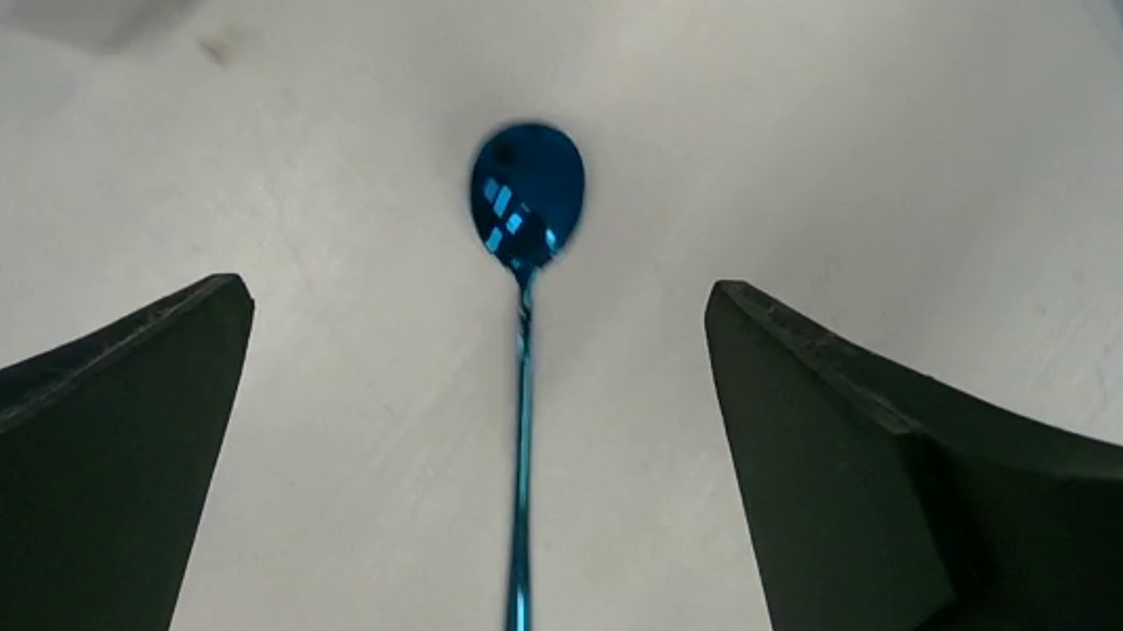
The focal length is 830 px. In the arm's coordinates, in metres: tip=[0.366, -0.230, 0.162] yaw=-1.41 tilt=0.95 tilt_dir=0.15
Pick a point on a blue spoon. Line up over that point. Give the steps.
Blue spoon: at (526, 196)
Spot straight below the gripper: (485, 276)
Gap right in the picture ≈ 0.013 m
Gap up in the picture ≈ 0.026 m
Picture right, in the arm's axes = (cos(yaw), sin(yaw)) = (cos(-1.41), sin(-1.41)) = (0.160, -0.987)
Picture up, in the arm's axes = (-sin(yaw), cos(yaw)) = (0.987, 0.160)
Move = gap right × picture right + gap up × picture up = 0.013 × (0.160, -0.987) + 0.026 × (0.987, 0.160) = (0.028, -0.009) m
New position = tip + move = (0.366, -0.230) + (0.028, -0.009) = (0.394, -0.239) m
Length of the move = √(0.028² + (-0.009)²) = 0.029 m
Lined up before the move (within 0.02 m)? 0.029 ≥ 0.02, so no
